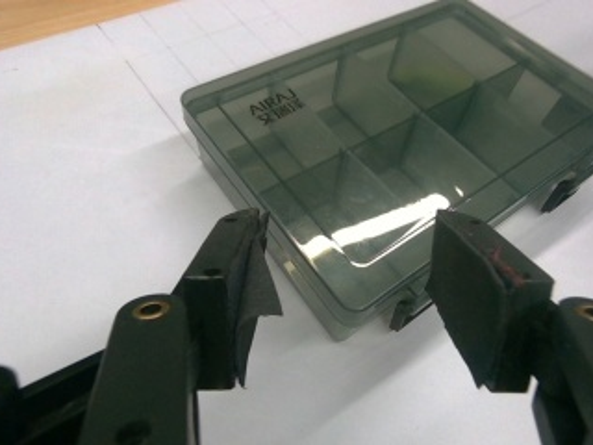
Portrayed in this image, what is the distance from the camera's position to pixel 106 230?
0.858ft

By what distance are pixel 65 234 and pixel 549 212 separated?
355mm

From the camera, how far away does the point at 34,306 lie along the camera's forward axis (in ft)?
0.757

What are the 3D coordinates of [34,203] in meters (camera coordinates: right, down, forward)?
(-0.173, -0.013, 0.269)

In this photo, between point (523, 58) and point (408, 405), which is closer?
point (408, 405)

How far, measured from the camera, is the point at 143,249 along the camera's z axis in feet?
0.848

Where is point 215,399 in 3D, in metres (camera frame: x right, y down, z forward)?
(-0.044, 0.096, 0.218)

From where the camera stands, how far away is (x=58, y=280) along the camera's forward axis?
0.240 meters

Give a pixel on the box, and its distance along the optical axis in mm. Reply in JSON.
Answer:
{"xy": [406, 139], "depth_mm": 279}

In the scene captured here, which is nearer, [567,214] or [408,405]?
[408,405]

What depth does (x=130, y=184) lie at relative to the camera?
286 millimetres

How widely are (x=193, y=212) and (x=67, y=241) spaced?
0.079 m

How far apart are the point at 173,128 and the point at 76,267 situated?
136 mm

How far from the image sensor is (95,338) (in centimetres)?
22.6

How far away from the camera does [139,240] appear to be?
0.857ft

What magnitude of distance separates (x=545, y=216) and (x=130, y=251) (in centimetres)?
31.2

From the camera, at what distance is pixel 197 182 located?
29.7 centimetres
